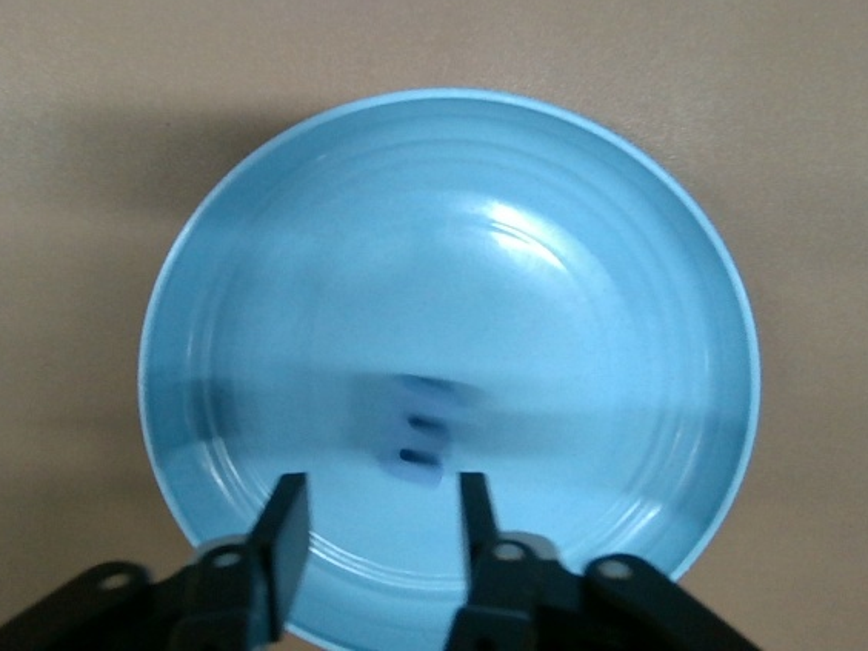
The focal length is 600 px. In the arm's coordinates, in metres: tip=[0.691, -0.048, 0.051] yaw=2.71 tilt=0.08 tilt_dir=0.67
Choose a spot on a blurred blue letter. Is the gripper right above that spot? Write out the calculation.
Blurred blue letter: at (419, 437)
Spot straight below the gripper: (394, 430)
Error right in the image ≈ 0.008 m
Error up in the image ≈ -0.002 m
Image right, in the arm's axes = (cos(yaw), sin(yaw)) = (cos(2.71), sin(2.71)) = (-0.908, 0.418)
Image up, in the arm's axes = (-sin(yaw), cos(yaw)) = (-0.418, -0.908)
Move = error right × image right + error up × image up = 0.008 × (-0.908, 0.418) + (-0.002) × (-0.418, -0.908) = (-0.006, 0.005) m
Target = tip + move = (0.691, -0.048) + (-0.006, 0.005) = (0.685, -0.043) m
Length of the move = √((-0.006)² + 0.005²) = 0.008 m
Lined up (within 0.02 m)? 0.008 < 0.02, so yes
